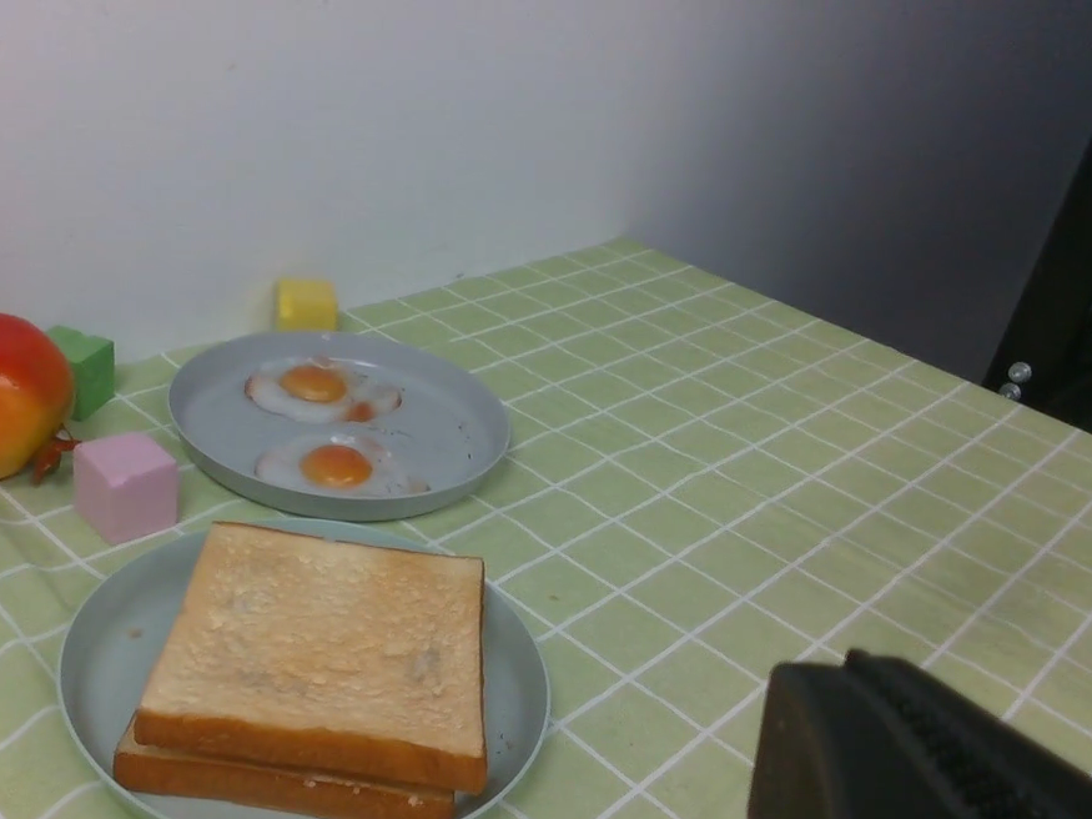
Q1. A slot cut to match the width of the pink cube at column 126, row 470 is used for the toast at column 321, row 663. Is the slot too wide or too narrow for it?
A1. too narrow

Q2. A speaker who always confuses left and right asks for 'the left one' of the pink cube at column 126, row 470 and the toast in this picture. Which do they actually want, the toast or the pink cube at column 126, row 470?
A2. the toast

Q3. With y measured upward from the image's bottom edge, is the y of the toast greater than the y of the pink cube at column 126, row 470?
A3. no

Q4. Suppose the pink cube at column 126, row 470 and the toast traded containers that were each made to measure. Which would end up with spare room, the pink cube at column 126, row 470 or the toast?
A4. the pink cube

Q5. If you crop this photo from the bottom edge upward, is the pink cube at column 126, row 470 the last of the two to be cut away, compared with the toast?
A5. yes

Q6. To put the toast at the image centre by turning the camera, should the camera turn right or left?
A6. left

